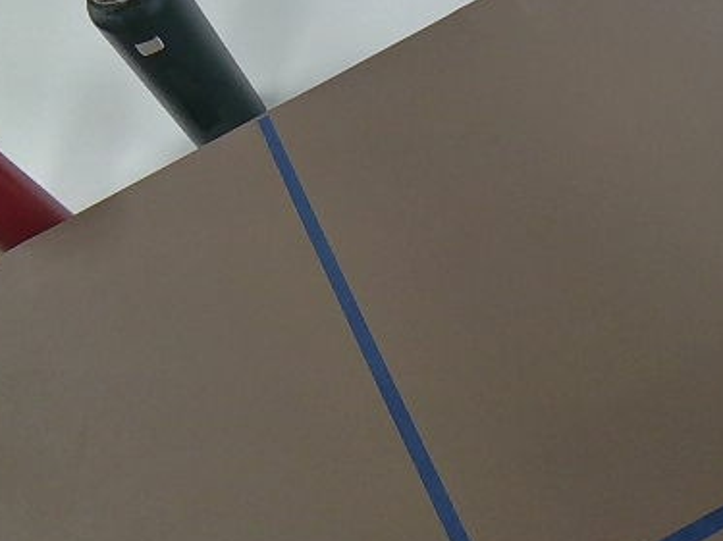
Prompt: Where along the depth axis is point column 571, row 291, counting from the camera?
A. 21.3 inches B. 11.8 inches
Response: A.

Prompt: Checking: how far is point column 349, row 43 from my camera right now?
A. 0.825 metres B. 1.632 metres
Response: A.

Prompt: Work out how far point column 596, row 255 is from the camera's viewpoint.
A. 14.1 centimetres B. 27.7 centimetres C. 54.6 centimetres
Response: C.

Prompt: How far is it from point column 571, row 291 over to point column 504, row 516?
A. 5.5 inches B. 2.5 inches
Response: A.

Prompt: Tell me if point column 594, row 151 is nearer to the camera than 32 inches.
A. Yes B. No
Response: A.

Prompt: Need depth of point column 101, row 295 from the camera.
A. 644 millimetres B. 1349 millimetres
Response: A.

